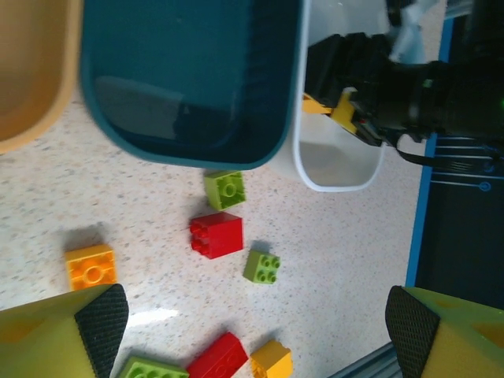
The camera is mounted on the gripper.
Is the separation between the orange-yellow container located at (31,72) and the tool tip below 300mm?
=> Yes
